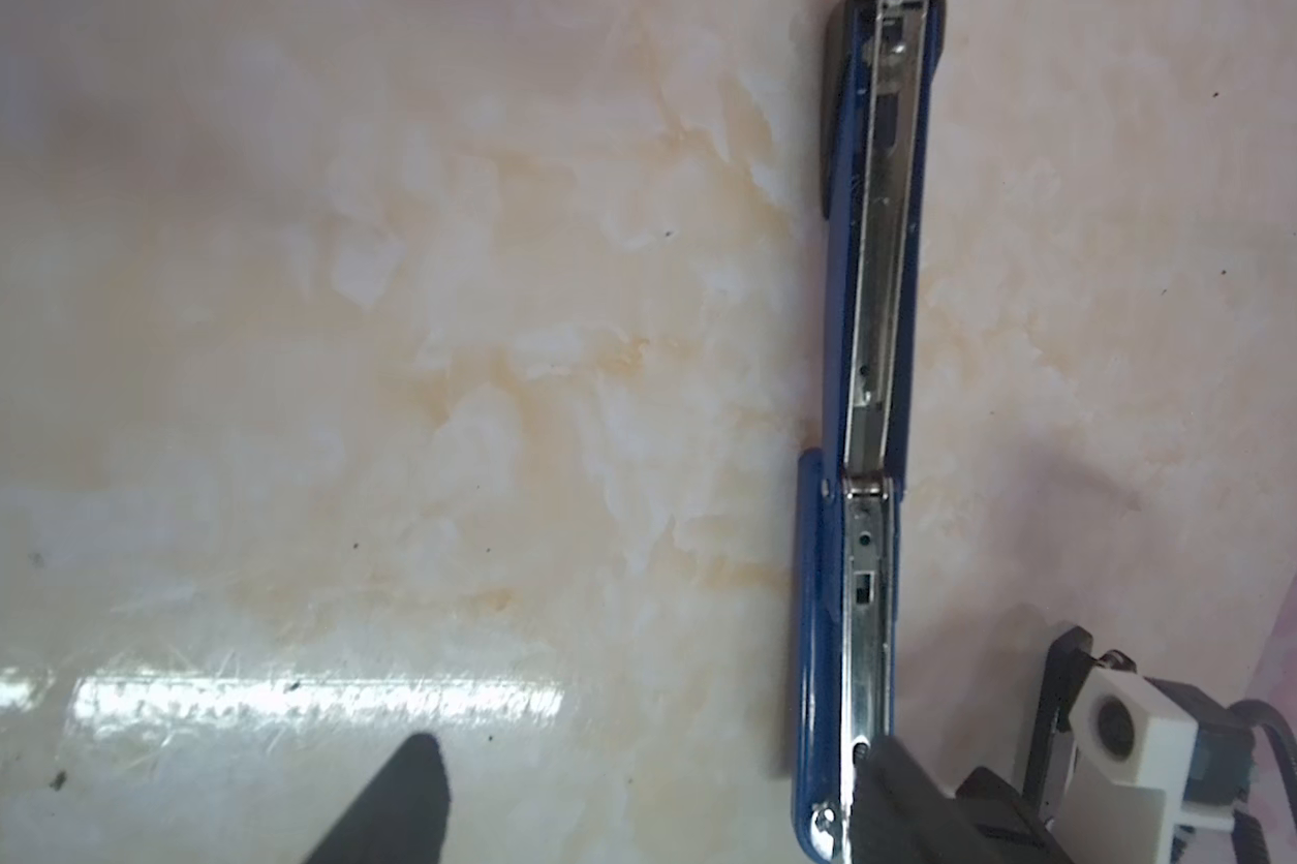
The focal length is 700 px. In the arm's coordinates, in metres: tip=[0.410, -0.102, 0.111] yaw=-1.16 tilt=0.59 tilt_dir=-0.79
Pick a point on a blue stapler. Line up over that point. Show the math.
Blue stapler: pixel (882, 40)
Spot straight below the gripper: (426, 498)
Offset right in the picture ≈ 0.133 m
Offset up in the picture ≈ 0.110 m
Picture right, in the arm's axes = (cos(yaw), sin(yaw)) = (cos(-1.16), sin(-1.16)) = (0.399, -0.917)
Picture up, in the arm's axes = (-sin(yaw), cos(yaw)) = (0.917, 0.399)
Move = offset right * picture right + offset up * picture up = 0.133 * (0.399, -0.917) + 0.110 * (0.917, 0.399) = (0.154, -0.078) m
Goal = tip + move = (0.410, -0.102) + (0.154, -0.078) = (0.564, -0.180) m
Length of the move = sqrt(0.154^2 + (-0.078)^2) = 0.173 m
Already lined up (within 0.02 m)? 0.173 >= 0.02, so no
